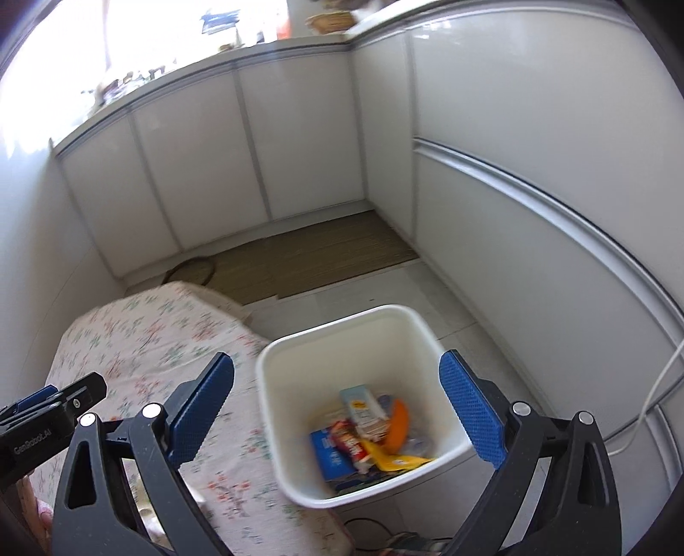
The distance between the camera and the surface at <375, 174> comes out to 35.0 inches.
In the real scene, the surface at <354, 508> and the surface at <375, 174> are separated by 38.2 inches, point to point.
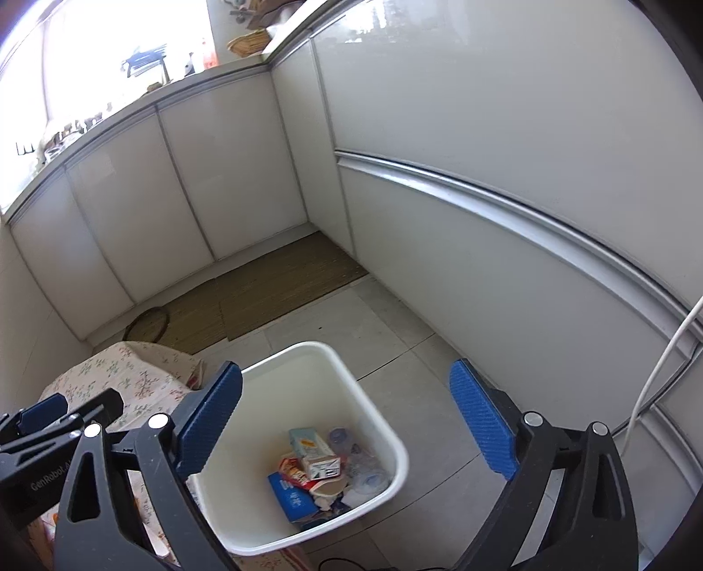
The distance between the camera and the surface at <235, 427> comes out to 13.6 inches.
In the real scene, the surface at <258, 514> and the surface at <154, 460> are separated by 14.4 inches, point to point.
